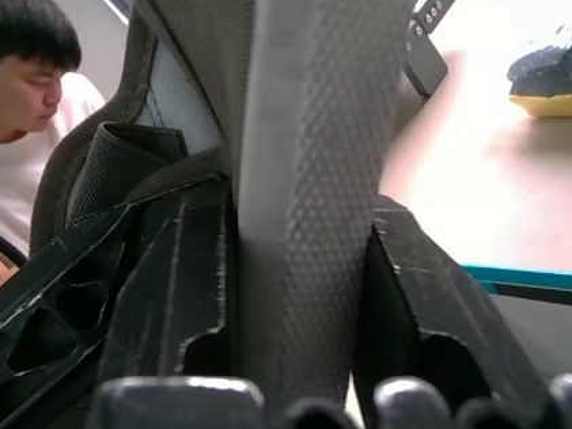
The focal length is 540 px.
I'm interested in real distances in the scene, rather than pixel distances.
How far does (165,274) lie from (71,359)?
1.86 inches

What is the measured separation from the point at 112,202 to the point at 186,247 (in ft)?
0.182

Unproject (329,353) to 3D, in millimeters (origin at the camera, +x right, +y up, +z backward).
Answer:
(6, -19, -76)

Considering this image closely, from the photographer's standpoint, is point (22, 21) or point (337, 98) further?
point (22, 21)

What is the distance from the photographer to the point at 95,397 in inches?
1.99

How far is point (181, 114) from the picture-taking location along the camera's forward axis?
111mm

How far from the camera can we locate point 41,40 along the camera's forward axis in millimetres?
748

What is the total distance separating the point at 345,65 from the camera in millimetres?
68

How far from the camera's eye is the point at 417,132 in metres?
0.556

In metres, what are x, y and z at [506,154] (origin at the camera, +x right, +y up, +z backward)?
(0.175, 0.049, -0.438)

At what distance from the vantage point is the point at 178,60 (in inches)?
3.63

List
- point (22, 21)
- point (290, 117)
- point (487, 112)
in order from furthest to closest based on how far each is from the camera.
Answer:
1. point (22, 21)
2. point (487, 112)
3. point (290, 117)

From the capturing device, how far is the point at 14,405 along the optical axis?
0.094 metres

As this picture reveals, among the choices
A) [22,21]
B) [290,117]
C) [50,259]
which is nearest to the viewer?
[290,117]

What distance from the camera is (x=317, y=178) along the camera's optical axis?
6.7 centimetres

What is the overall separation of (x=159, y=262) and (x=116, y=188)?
0.186 feet

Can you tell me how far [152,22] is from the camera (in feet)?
0.293

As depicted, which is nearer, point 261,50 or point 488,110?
point 261,50

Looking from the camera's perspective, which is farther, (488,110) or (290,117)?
(488,110)

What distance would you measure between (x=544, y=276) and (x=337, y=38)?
246 millimetres

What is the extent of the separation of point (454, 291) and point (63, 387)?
0.233 ft

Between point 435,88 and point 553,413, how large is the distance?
58.6 cm

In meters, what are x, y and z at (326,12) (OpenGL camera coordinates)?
(0.005, 0.026, -0.067)
